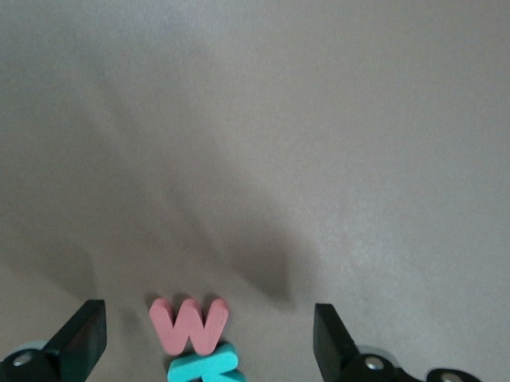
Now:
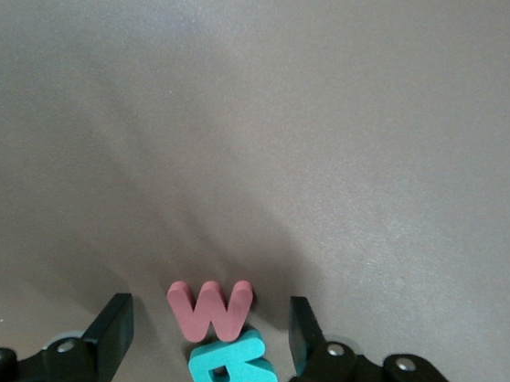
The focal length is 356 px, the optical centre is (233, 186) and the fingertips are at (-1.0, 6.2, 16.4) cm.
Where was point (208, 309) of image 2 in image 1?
[186, 325]
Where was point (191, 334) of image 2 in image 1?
[170, 347]
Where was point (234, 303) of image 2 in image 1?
[211, 321]
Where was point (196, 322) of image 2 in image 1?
[176, 336]
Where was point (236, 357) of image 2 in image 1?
[211, 369]
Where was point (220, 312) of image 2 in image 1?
[198, 328]
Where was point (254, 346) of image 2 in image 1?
[228, 360]
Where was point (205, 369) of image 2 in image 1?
[182, 380]
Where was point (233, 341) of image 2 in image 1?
[209, 354]
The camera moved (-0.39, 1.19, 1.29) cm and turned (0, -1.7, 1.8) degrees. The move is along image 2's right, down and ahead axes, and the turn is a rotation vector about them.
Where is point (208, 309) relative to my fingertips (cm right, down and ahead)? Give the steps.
Same point in image 1: (186, 325)
Lens distortion: small
With the camera's turn undone = (186, 325) rotated by (0, 1.7, -1.8) degrees = (201, 326)
Parallax in y = 326 - 309 = 17 px
Pixels from centre = 326 - 186 = 140 px
Depth = (focal length * move down - pixels from centre * move ahead) / parallax = (356 * 1.19 - 140 * 1.29) / 17 = (423.64 - 180.6) / 17 = 243.04 / 17 = 14.3 cm
Right of the camera = (x - centre x) * depth / focal length = (208 - 233) * 14.3 / 356 = -1.0 cm
Down from the camera = (y - centre y) * depth / focal length = (309 - 186) * 14.3 / 356 = 4.9 cm
From the fingertips = (right, down, depth) - fingertips = (-1.0, 4.9, 14.3) - (-1.0, 6.2, 16.4) = (0.0, -1.3, -2.1) cm
Is that point where the fingertips would close? maybe
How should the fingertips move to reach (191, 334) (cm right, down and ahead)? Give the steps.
Same point in image 1: (170, 347)
Lens distortion: small
With the camera's turn undone = (170, 347) rotated by (0, 1.7, -1.8) degrees = (186, 348)
Parallax in y = 348 - 334 = 14 px
Pixels from centre = 348 - 186 = 162 px
Depth = (focal length * move down - pixels from centre * move ahead) / parallax = (356 * 1.19 - 162 * 1.29) / 14 = (423.64 - 208.98) / 14 = 214.66 / 14 = 15.3 cm
Right of the camera = (x - centre x) * depth / focal length = (191 - 233) * 15.3 / 356 = -1.8 cm
Down from the camera = (y - centre y) * depth / focal length = (334 - 186) * 15.3 / 356 = 6.4 cm
From the fingertips = (right, down, depth) - fingertips = (-1.8, 6.4, 15.3) - (-1.0, 6.2, 16.4) = (-0.8, 0.2, -1.1) cm
Is that point where the fingertips would close? yes
